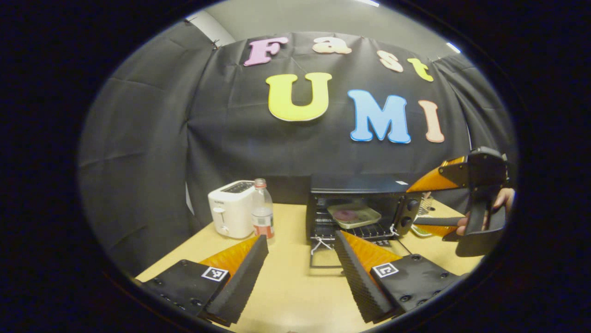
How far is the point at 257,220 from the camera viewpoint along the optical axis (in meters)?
0.388

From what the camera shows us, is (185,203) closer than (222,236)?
No

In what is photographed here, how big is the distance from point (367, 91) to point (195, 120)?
1.033 m

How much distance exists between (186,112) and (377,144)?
3.685ft

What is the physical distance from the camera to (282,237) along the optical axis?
0.459m

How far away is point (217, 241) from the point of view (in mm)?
400

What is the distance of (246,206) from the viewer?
455mm

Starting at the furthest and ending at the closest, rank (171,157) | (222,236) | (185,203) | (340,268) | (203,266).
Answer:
(185,203)
(171,157)
(222,236)
(340,268)
(203,266)

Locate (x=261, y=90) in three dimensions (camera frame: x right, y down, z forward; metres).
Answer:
(-0.186, -0.487, 0.692)

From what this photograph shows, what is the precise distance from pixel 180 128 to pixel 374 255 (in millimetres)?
994

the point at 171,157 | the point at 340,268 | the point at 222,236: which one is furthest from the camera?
the point at 171,157

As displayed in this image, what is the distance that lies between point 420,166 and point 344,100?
60.7 centimetres

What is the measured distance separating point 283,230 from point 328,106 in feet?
2.200

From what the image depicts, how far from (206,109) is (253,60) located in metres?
0.497

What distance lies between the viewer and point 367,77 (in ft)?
2.060

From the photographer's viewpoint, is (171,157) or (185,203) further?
(185,203)

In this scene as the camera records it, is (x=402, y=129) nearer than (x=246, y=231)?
No

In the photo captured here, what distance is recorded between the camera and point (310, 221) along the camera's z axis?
39.3 cm

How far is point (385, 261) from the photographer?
70 mm

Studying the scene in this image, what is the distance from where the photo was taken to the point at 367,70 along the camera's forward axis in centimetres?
62.2

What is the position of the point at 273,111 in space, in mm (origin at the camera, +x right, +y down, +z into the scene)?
(-111, -329, 690)

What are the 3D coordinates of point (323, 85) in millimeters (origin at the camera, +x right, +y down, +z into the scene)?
(151, -505, 659)

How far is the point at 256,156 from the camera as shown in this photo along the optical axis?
2.401 ft
